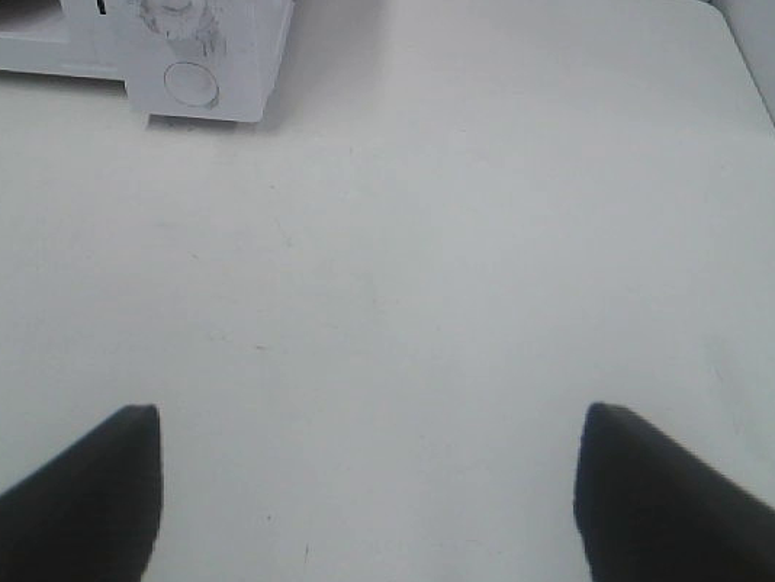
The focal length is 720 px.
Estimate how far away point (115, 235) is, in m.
0.464
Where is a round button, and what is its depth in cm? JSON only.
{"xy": [190, 82], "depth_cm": 49.2}
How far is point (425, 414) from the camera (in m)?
0.393
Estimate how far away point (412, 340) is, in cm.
42.3
